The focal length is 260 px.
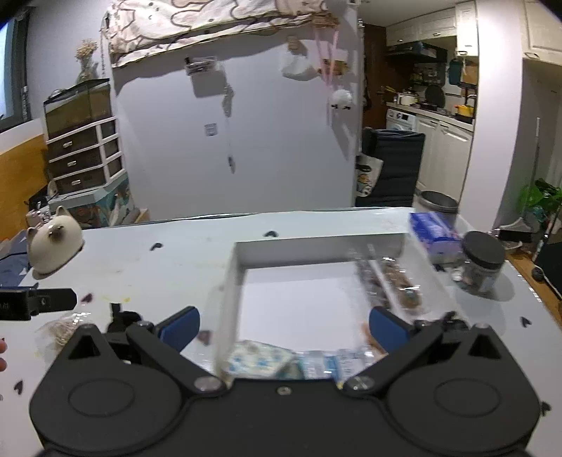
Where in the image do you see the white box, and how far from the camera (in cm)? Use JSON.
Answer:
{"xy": [242, 281], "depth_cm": 43.4}

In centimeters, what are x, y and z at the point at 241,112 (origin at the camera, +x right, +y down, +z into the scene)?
(-19.8, -57.5, 103.0)

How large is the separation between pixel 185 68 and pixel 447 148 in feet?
6.634

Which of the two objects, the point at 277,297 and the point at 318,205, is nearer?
the point at 277,297

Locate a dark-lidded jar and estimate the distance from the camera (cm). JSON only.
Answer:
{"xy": [481, 260], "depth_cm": 34.3}

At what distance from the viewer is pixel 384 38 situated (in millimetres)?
2338

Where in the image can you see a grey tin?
(439, 204)

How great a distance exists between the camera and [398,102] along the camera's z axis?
2455 millimetres

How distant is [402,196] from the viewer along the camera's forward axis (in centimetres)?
138.1

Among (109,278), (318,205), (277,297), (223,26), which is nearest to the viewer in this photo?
(277,297)

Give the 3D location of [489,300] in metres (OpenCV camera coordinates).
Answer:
(0.369, 0.101, 0.361)

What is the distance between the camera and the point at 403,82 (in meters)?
2.645

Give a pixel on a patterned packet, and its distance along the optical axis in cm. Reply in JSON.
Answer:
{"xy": [260, 359], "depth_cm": 25.8}

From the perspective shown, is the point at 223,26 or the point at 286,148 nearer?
the point at 223,26

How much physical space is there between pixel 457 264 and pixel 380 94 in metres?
3.146

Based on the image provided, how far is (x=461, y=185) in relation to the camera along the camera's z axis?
66.97 inches

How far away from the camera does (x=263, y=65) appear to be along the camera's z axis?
0.914 m

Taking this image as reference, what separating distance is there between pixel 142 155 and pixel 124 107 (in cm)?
26.9

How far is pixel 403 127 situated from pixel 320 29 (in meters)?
2.005

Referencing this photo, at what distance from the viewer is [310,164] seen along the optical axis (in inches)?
46.77

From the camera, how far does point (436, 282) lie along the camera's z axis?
0.357 m

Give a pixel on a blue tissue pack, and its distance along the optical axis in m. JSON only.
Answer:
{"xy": [436, 230], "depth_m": 0.446}
